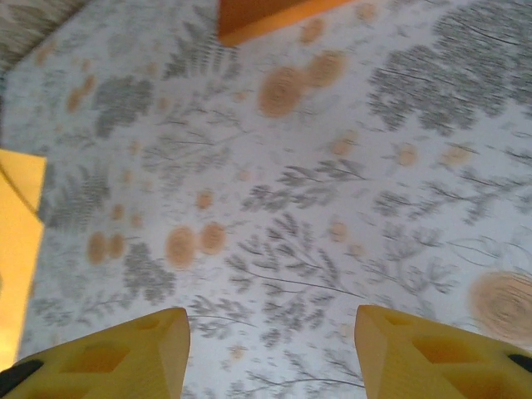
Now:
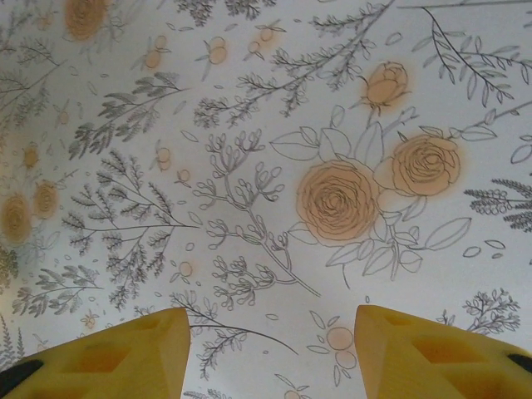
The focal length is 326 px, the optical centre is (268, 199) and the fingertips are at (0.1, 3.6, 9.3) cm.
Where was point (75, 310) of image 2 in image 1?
[224, 338]
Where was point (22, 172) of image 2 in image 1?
[194, 210]
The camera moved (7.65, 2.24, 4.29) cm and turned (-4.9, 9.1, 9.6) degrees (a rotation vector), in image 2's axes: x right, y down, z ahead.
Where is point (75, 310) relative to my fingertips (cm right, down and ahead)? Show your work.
In image 1: (224, 338)
Lens distortion: small
With the camera's turn undone = (224, 338) rotated by (4.9, -9.1, -9.6) degrees = (194, 319)
Shift in x = 194 - 75 = 119 px
Pixels from centre = 194 - 268 = -74 px
Depth = (focal length × move right - pixels from centre × move ahead) / shift = (326 × 7.65 - (-74) × 4.29) / 119 = (2493.9 - (-317.46)) / 119 = 2811.36 / 119 = 23.6 cm
Right of the camera ≈ -14.2 cm
Down from the camera ≈ 8.2 cm
From the fingertips = (right, down, depth) - fingertips = (-14.2, 8.2, 23.6) - (0.1, 3.6, 9.3) = (-14.3, 4.6, 14.3) cm
Between the fingers? no
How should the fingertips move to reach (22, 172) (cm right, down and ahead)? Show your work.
In image 1: (194, 210)
Lens distortion: small
With the camera's turn undone = (194, 210) rotated by (4.9, -9.1, -9.6) degrees = (138, 199)
Shift in x = 138 - 22 = 116 px
Pixels from centre = 138 - 268 = -130 px
Depth = (focal length × move right - pixels from centre × move ahead) / shift = (326 × 7.65 - (-130) × 4.29) / 116 = (2493.9 - (-557.7)) / 116 = 3051.6 / 116 = 26.3 cm
Right of the camera ≈ -20.1 cm
Down from the camera ≈ -2.2 cm
From the fingertips = (right, down, depth) - fingertips = (-20.1, -2.2, 26.3) - (0.1, 3.6, 9.3) = (-20.2, -5.8, 17.0) cm
Between the fingers? no
